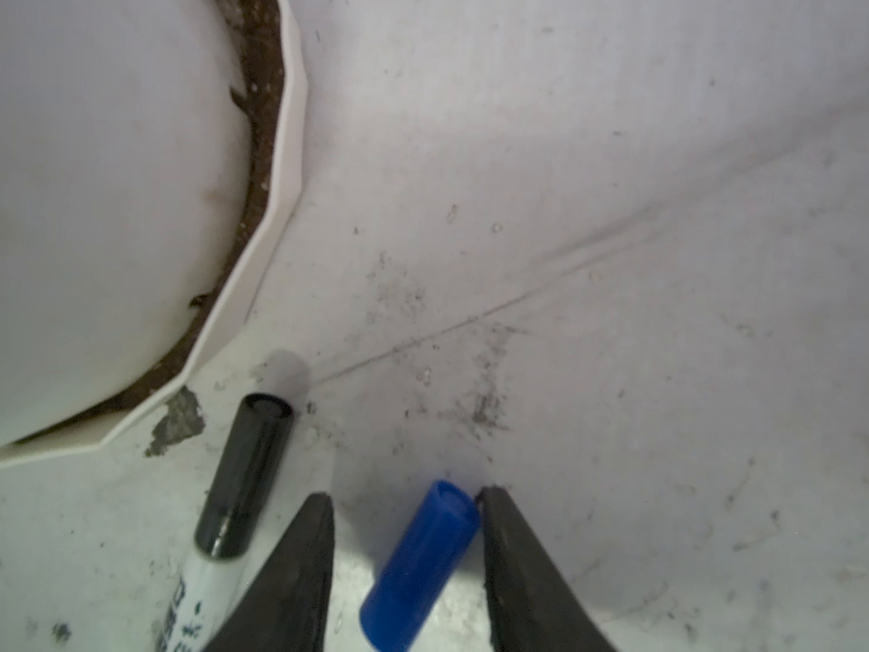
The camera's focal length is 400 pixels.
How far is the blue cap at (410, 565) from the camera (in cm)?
8.5
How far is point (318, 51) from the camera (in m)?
0.103
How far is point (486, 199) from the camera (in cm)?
9.7
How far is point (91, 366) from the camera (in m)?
0.078
